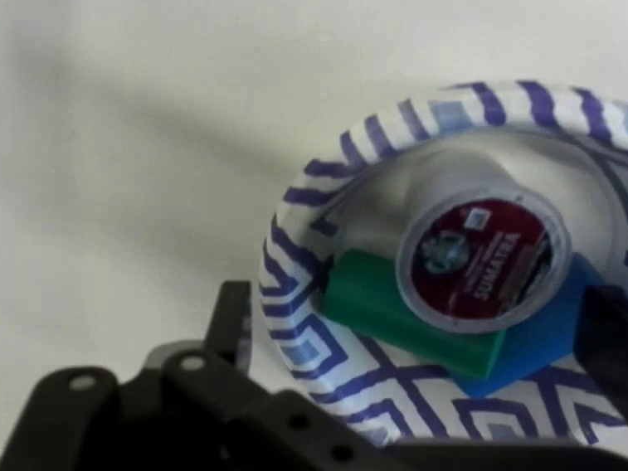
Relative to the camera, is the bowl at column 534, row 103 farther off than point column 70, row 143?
No.
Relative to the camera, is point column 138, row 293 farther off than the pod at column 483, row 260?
Yes.
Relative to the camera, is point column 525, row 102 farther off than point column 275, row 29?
No.
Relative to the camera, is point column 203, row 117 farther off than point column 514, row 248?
Yes.
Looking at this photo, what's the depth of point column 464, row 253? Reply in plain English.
Approximately 18.0 cm.
